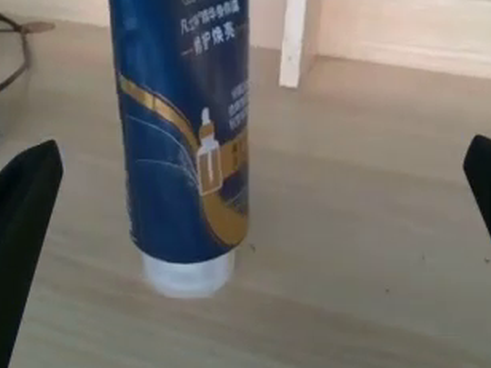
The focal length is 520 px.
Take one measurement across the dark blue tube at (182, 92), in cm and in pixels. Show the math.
Actual span ~ 5.2 cm
Edges: (118, 94), (247, 92)
Span in pixels = sqrt((247 - 118)**2 + (94 - 92)**2) = 129 px
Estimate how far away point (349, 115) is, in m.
0.418
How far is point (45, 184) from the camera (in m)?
0.110
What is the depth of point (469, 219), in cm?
31.3
